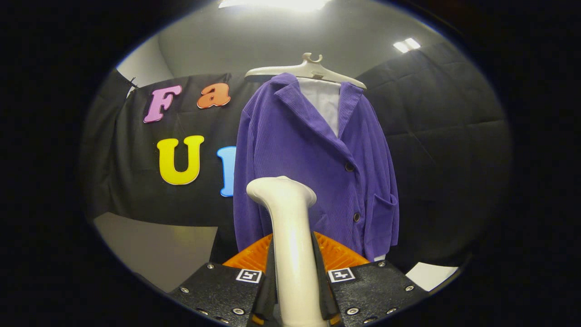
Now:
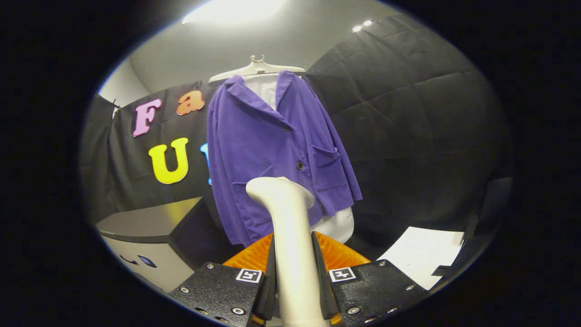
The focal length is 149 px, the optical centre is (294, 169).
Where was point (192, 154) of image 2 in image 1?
[207, 157]
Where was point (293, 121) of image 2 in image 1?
[357, 159]
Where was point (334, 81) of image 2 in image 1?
[379, 102]
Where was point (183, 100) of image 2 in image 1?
[207, 92]
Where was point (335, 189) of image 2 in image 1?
[380, 238]
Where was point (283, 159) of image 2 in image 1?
[339, 209]
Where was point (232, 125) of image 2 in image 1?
[277, 150]
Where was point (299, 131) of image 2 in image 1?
[363, 173]
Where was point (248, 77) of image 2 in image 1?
[303, 80]
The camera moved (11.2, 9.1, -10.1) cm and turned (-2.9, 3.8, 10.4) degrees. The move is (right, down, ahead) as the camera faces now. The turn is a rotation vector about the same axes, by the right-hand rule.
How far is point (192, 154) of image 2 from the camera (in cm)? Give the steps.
In image 1: (207, 157)
Lens distortion: too large to triangulate
Depth by eye ≈ 81.4 cm
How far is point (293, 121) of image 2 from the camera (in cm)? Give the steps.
In image 1: (357, 159)
Lens distortion: too large to triangulate
Depth by eye ≈ 41.0 cm
